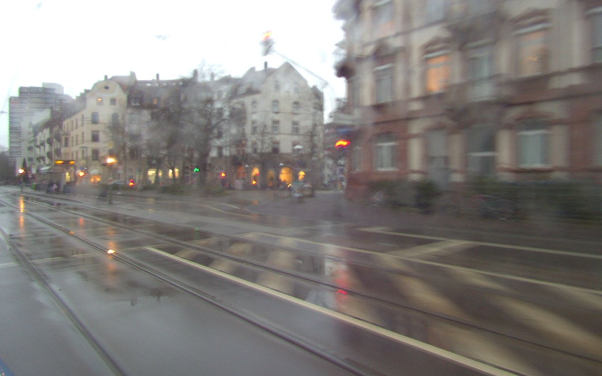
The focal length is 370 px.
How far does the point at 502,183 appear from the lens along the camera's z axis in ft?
42.0

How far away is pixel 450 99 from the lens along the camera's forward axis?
17253 mm

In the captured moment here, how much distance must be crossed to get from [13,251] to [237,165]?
184 ft

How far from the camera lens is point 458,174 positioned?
18114 millimetres

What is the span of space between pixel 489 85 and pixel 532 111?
7.35 ft

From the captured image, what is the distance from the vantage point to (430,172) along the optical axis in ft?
63.0

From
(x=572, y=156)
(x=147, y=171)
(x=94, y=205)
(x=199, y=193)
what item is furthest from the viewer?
(x=147, y=171)

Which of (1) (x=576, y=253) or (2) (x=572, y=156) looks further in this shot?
(2) (x=572, y=156)

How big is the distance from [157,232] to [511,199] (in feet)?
37.0

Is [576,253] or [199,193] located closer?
[576,253]

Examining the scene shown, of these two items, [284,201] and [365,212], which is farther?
[284,201]

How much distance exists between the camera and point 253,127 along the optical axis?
5357 cm

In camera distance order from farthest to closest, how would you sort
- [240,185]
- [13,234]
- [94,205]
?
[240,185]
[94,205]
[13,234]

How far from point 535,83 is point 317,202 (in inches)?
454

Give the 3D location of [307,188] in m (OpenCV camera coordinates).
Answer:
(0.49, 0.04, 28.10)

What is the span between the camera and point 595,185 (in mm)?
10988

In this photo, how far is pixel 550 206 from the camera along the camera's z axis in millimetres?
11721

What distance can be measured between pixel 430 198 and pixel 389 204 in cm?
250

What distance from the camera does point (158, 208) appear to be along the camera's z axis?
59.8 feet

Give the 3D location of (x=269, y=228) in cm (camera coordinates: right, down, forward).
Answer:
(-90, 112, 1049)

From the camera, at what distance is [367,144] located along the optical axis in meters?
21.6

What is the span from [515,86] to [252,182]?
48774 millimetres

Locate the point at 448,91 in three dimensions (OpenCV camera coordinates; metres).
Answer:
(6.77, -4.35, 17.27)
